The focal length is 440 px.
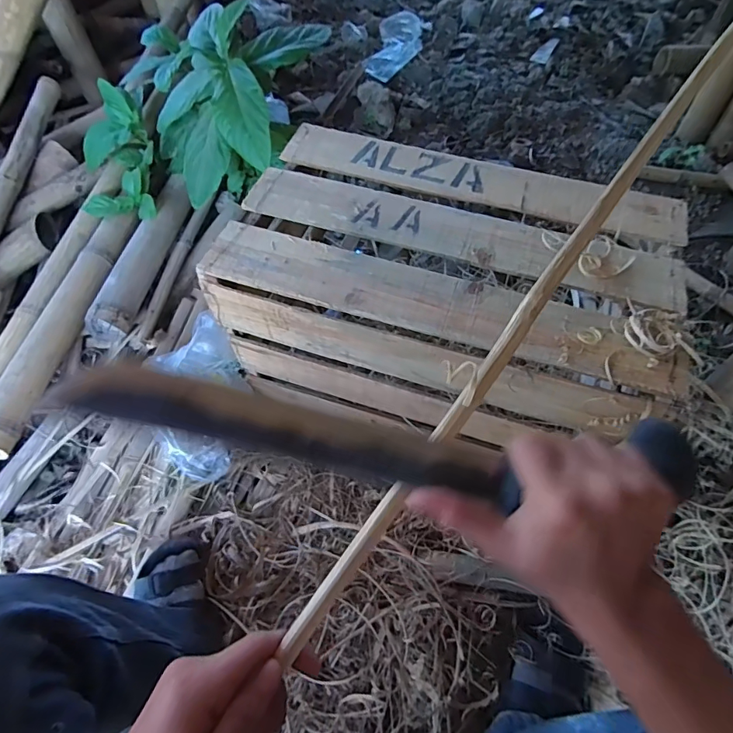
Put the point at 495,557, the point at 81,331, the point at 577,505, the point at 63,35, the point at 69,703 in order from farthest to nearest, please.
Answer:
the point at 63,35, the point at 81,331, the point at 69,703, the point at 495,557, the point at 577,505

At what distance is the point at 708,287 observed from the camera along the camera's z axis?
963mm

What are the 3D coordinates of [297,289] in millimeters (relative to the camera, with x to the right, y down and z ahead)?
(-86, -96, 552)

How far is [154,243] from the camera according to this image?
0.963 meters

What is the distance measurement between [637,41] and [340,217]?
156.7cm

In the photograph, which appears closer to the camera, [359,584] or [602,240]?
[602,240]

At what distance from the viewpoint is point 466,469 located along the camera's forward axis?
0.275 meters

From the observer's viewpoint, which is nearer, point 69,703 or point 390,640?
point 69,703

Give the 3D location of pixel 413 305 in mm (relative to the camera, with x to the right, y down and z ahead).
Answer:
(57, -73, 534)

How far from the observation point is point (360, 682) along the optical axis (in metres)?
0.604

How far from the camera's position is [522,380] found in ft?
1.691

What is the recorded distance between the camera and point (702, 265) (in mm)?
1078

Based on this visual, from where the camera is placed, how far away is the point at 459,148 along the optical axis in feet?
4.337

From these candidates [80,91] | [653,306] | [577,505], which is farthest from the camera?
[80,91]

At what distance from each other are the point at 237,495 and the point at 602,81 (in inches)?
65.91

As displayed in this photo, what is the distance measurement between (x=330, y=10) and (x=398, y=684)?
2.083 m

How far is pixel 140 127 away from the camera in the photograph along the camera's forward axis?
1.044 m

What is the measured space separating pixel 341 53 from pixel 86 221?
1075mm

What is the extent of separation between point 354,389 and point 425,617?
339 millimetres

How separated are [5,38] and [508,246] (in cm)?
98.9

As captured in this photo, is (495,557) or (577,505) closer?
(577,505)

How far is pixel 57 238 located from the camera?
3.245 feet

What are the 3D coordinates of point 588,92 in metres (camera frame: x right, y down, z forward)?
(0.718, -0.886, 1.429)
